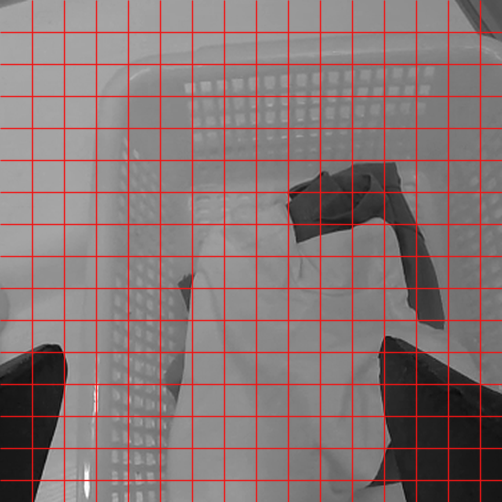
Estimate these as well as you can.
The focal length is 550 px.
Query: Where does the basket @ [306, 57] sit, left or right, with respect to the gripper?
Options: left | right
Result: right
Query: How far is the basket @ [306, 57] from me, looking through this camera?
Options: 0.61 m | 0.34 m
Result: 0.34 m
